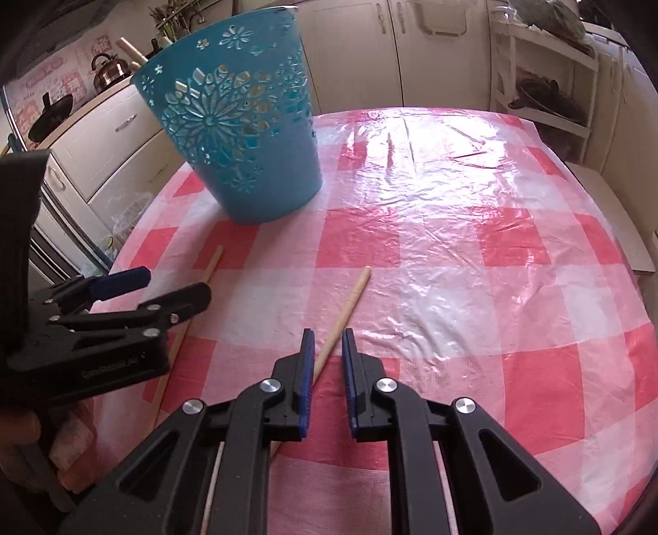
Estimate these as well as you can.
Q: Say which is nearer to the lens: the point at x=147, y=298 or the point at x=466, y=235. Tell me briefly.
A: The point at x=466, y=235, by the look of it.
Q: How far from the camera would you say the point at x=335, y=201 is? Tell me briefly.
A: Estimated at 201 mm.
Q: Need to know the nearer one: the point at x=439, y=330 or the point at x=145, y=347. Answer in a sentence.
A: The point at x=145, y=347 is closer.
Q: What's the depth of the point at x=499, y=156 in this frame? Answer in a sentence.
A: The camera is 195 mm from the point at x=499, y=156.
